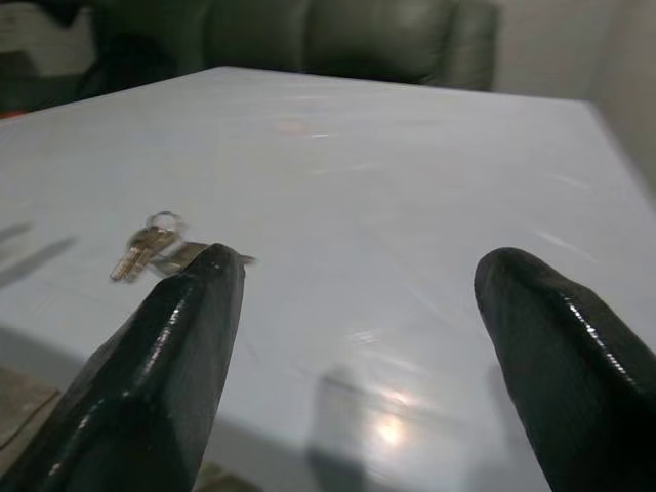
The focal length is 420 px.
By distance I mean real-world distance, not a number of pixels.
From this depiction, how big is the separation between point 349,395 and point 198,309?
120 millimetres

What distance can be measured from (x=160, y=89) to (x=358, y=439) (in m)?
0.85

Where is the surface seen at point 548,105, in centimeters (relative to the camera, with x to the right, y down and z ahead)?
(42.8, -26.8, 82.6)

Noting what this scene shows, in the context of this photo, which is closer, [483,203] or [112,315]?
[112,315]

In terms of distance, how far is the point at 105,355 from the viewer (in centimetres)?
6.1

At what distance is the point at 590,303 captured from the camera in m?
0.07

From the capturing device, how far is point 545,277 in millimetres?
79

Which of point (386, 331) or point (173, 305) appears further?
point (386, 331)

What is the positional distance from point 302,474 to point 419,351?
7.5 centimetres

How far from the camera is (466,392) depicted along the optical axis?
0.18 meters

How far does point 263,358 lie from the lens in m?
0.19

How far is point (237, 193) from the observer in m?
0.35

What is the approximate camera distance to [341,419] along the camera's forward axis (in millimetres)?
163

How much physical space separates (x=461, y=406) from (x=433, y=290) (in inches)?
3.10

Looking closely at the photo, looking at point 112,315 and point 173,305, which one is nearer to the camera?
point 173,305

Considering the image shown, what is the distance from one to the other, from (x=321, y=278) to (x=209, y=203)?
13.3 centimetres

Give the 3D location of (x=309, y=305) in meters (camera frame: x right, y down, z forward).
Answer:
(-0.012, 0.035, 0.226)

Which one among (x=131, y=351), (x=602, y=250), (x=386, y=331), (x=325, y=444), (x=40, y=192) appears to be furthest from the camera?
(x=40, y=192)

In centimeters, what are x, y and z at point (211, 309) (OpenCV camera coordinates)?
(-2.2, 1.2, 7.7)

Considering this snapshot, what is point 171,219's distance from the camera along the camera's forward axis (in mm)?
305

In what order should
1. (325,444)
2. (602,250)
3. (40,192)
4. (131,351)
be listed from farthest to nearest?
(40,192) → (602,250) → (325,444) → (131,351)

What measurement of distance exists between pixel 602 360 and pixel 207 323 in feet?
0.21

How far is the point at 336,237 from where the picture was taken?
0.29 meters
